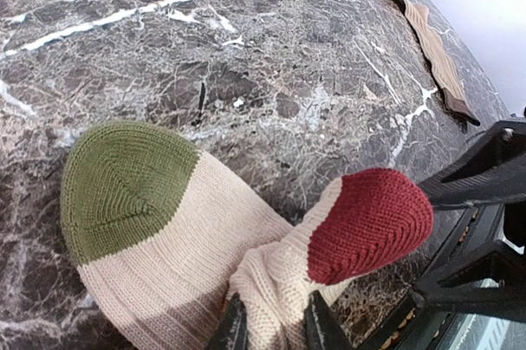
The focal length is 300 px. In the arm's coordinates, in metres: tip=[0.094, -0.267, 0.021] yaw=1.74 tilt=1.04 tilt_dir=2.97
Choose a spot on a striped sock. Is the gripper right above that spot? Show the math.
Striped sock: at (373, 217)
Spot straight below the gripper: (253, 303)
Error right in the image ≈ 0.010 m
Error up in the image ≈ 0.023 m
Image right, in the arm's axes = (cos(yaw), sin(yaw)) = (cos(1.74), sin(1.74)) = (-0.168, 0.986)
Image up, in the arm's axes = (-sin(yaw), cos(yaw)) = (-0.986, -0.168)
Move = error right × image right + error up × image up = 0.010 × (-0.168, 0.986) + 0.023 × (-0.986, -0.168) = (-0.024, 0.006) m
Goal = tip + move = (0.094, -0.267) + (-0.024, 0.006) = (0.070, -0.261) m
Length of the move = √((-0.024)² + 0.006²) = 0.025 m
Lined up (within 0.02 m)? 0.025 ≥ 0.02, so no
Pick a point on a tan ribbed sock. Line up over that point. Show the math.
Tan ribbed sock: at (444, 68)
Spot straight below the gripper: (253, 303)
Error right in the image ≈ 0.266 m
Error up in the image ≈ 0.255 m
Image right, in the arm's axes = (cos(yaw), sin(yaw)) = (cos(1.74), sin(1.74)) = (-0.168, 0.986)
Image up, in the arm's axes = (-sin(yaw), cos(yaw)) = (-0.986, -0.168)
Move = error right × image right + error up × image up = 0.266 × (-0.168, 0.986) + 0.255 × (-0.986, -0.168) = (-0.296, 0.219) m
Goal = tip + move = (0.094, -0.267) + (-0.296, 0.219) = (-0.202, -0.048) m
Length of the move = √((-0.296)² + 0.219²) = 0.368 m
Lined up before the move (within 0.02 m)? 0.368 ≥ 0.02, so no
